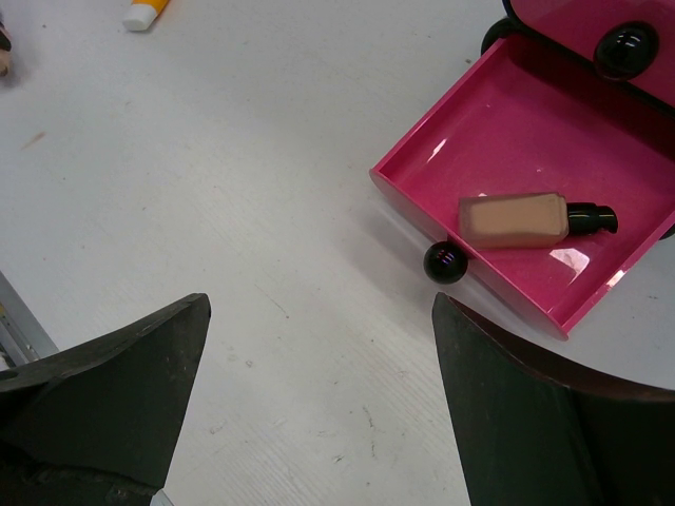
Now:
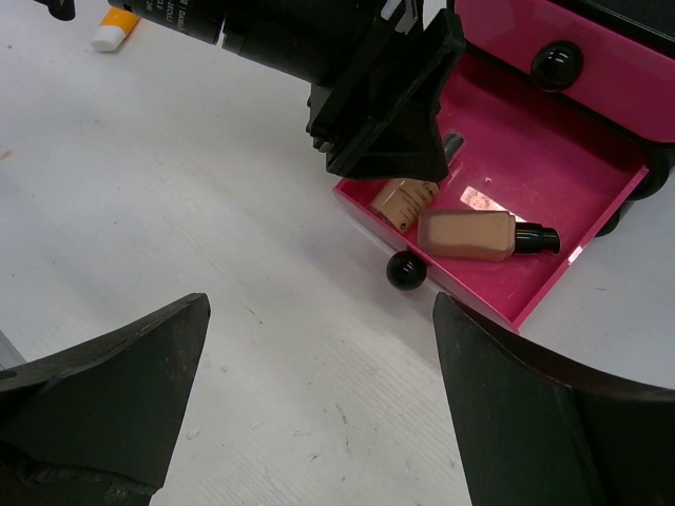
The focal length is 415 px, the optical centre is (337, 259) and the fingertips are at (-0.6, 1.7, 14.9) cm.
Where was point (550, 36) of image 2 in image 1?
[619, 15]
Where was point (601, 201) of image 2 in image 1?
[667, 202]
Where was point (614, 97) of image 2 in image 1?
out of view
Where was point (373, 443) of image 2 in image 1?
[400, 449]
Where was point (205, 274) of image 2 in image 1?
[232, 265]
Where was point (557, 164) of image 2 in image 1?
[617, 158]
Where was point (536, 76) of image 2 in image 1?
[600, 62]
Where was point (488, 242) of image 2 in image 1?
[539, 227]
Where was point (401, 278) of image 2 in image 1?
[439, 271]
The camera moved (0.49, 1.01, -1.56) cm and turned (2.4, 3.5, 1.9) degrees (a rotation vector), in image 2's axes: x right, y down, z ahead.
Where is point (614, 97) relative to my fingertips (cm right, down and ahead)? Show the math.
Same point in image 1: out of view, so can't triangulate
Depth ≈ 26.0 cm
Right of the camera ≈ 17.6 cm
Down from the camera ≈ -10.3 cm
From the fingertips = (right, down, depth) - fingertips = (17.6, -10.3, 26.0) - (-0.6, 1.7, 14.9) = (18.2, -12.0, 11.1) cm
Between the fingers? no
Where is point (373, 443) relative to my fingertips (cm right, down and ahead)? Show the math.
Same point in image 1: (400, 449)
Lens distortion: small
Corrected for the turn = (400, 449) rotated by (-2.4, -3.5, -1.9) degrees = (382, 467)
Shift in y = 467 - 443 = 24 px
Pixels from centre = 467 - 259 = 208 px
Depth = (focal length * move down - pixels from centre * move ahead) / shift = (415 * 1.01 - 208 * (-1.56)) / 24 = (419.15 - (-324.48)) / 24 = 743.63 / 24 = 31.0 cm
Right of the camera ≈ 2.7 cm
Down from the camera ≈ 13.9 cm
From the fingertips = (right, down, depth) - fingertips = (2.7, 13.9, 31.0) - (-0.6, 1.7, 14.9) = (3.3, 12.2, 16.1) cm
Between the fingers? no
